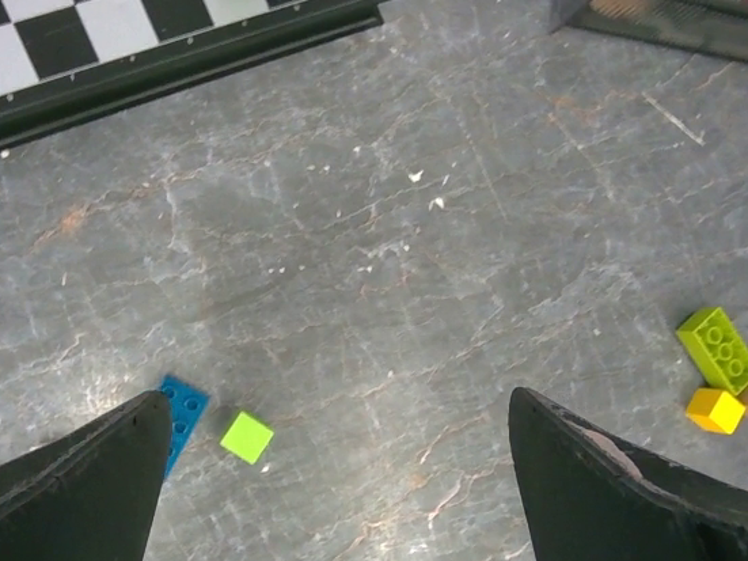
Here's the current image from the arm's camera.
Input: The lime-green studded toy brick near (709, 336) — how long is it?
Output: Around 71 millimeters, longest side.
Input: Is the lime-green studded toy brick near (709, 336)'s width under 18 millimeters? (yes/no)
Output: no
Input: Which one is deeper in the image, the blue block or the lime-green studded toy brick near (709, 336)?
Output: The lime-green studded toy brick is the farther one.
